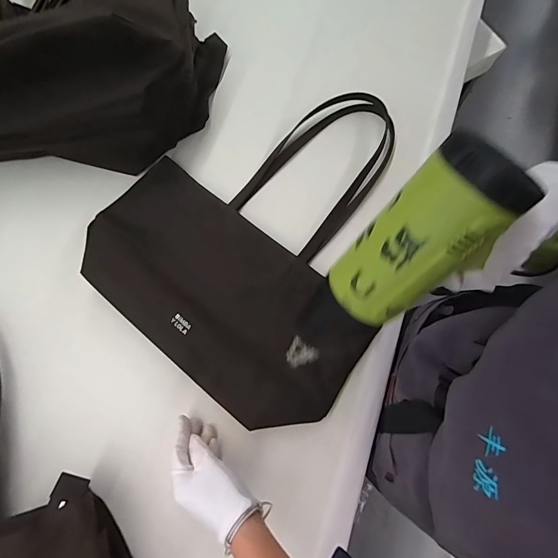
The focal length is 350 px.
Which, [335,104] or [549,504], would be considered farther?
[335,104]

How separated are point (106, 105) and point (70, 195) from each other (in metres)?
0.156

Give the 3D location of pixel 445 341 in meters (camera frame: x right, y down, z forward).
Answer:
(0.184, 0.067, 0.407)

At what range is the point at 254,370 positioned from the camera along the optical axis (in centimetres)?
46.2

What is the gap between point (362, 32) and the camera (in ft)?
3.726

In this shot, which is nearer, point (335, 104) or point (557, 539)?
point (557, 539)

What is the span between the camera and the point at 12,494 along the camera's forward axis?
0.409 metres

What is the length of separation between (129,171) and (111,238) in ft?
0.379

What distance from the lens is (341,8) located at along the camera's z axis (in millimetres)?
1076

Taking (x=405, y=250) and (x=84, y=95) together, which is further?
(x=84, y=95)

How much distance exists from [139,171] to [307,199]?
0.264m

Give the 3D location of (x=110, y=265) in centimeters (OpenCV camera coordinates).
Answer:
(-23.5, -2.1, 47.6)

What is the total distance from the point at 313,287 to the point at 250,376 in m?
0.145

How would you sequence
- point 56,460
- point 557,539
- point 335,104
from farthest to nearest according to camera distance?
1. point 335,104
2. point 56,460
3. point 557,539

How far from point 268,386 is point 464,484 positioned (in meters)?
0.260

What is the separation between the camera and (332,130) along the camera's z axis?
1.816 ft

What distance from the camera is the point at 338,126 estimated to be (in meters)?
0.555

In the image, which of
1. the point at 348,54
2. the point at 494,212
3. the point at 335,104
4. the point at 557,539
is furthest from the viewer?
the point at 348,54

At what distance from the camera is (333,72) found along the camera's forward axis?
1.329 metres

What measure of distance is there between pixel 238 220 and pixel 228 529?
365 millimetres

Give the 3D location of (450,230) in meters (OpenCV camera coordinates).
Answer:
(0.112, -0.033, 0.234)

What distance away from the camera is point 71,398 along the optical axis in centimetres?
45.7

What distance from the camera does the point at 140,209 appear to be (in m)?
0.509
